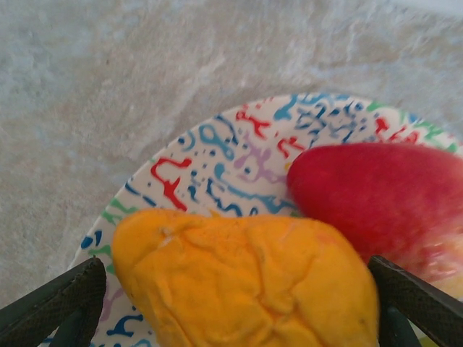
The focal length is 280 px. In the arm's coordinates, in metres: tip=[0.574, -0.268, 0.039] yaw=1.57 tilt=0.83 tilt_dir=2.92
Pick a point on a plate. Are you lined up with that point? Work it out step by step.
Plate: pixel (217, 155)
Spot straight below the gripper: (234, 272)
Error right in the picture ≈ -0.002 m
Error up in the picture ≈ 0.051 m
Picture right, in the arm's axes = (cos(yaw), sin(yaw)) = (cos(1.57), sin(1.57)) = (0.001, 1.000)
Picture up, in the arm's axes = (-sin(yaw), cos(yaw)) = (-1.000, 0.001)
Move = error right · picture right + error up · picture up = -0.002 · (0.001, 1.000) + 0.051 · (-1.000, 0.001) = (-0.051, -0.002) m
Target = tip + move = (0.574, -0.268) + (-0.051, -0.002) = (0.523, -0.270) m
Distance to move = √((-0.051)² + (-0.002)²) = 0.051 m
Lined up (within 0.02 m)? 0.051 ≥ 0.02, so no
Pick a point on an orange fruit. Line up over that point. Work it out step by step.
Orange fruit: pixel (246, 289)
Spot straight below the gripper: (234, 272)
Error right in the picture ≈ -0.005 m, ignoring height (the point only appears right of the landing spot because of the viewpoint)
Error up in the picture ≈ -0.004 m
Picture right, in the arm's axes = (cos(yaw), sin(yaw)) = (cos(1.57), sin(1.57)) = (0.001, 1.000)
Picture up, in the arm's axes = (-sin(yaw), cos(yaw)) = (-1.000, 0.001)
Move = error right · picture right + error up · picture up = -0.005 · (0.001, 1.000) + (-0.004) · (-1.000, 0.001) = (0.004, -0.005) m
Target = tip + move = (0.574, -0.268) + (0.004, -0.005) = (0.578, -0.273) m
Distance to move = √(0.004² + (-0.005)²) = 0.006 m
Already lined up (within 0.02 m)? 0.006 < 0.02, so yes
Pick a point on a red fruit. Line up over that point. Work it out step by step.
Red fruit: pixel (376, 199)
Spot straight below the gripper: (234, 272)
Error right in the picture ≈ 0.048 m
Error up in the picture ≈ 0.024 m
Picture right, in the arm's axes = (cos(yaw), sin(yaw)) = (cos(1.57), sin(1.57)) = (0.001, 1.000)
Picture up, in the arm's axes = (-sin(yaw), cos(yaw)) = (-1.000, 0.001)
Move = error right · picture right + error up · picture up = 0.048 · (0.001, 1.000) + 0.024 · (-1.000, 0.001) = (-0.024, 0.048) m
Target = tip + move = (0.574, -0.268) + (-0.024, 0.048) = (0.550, -0.220) m
Distance to move = √((-0.024)² + 0.048²) = 0.054 m
Already lined up (within 0.02 m)? 0.054 ≥ 0.02, so no
